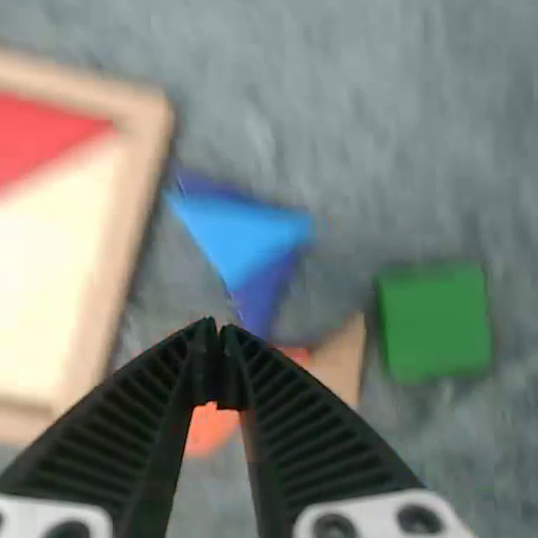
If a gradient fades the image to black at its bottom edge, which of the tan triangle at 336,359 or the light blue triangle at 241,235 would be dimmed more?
the tan triangle

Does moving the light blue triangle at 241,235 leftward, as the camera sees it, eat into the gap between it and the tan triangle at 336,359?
no

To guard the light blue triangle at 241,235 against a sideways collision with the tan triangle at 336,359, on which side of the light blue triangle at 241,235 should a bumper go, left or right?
right

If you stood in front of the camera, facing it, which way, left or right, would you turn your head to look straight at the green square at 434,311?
left

